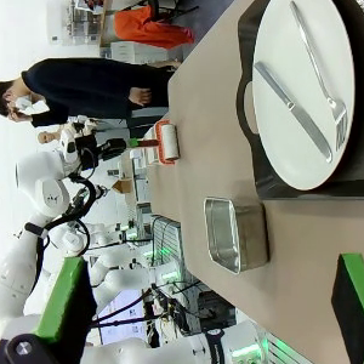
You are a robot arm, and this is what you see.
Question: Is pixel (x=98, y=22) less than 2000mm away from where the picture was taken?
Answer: no

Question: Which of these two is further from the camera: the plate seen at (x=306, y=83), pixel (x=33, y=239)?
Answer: pixel (x=33, y=239)

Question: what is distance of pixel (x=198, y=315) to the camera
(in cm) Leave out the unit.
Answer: 229.3

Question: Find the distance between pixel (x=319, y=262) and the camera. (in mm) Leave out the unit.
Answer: 554

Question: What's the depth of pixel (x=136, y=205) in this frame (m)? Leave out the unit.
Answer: 4.473

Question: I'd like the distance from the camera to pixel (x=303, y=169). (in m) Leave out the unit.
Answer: 0.530

